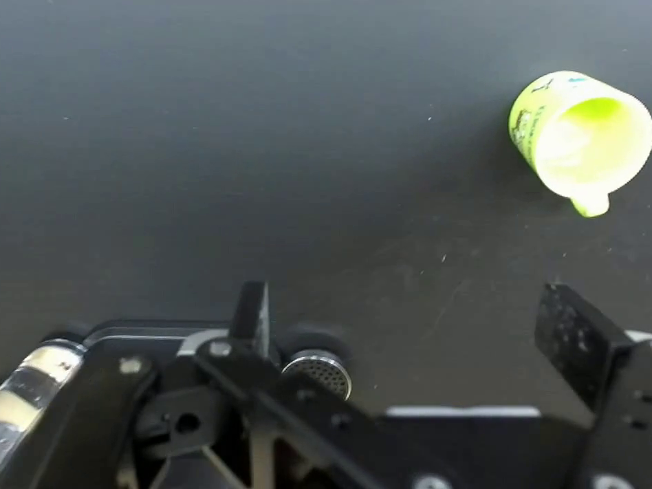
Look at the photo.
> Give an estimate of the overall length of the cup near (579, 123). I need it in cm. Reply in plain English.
I'd say 12 centimeters.
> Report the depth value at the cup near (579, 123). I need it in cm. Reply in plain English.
46 centimeters.
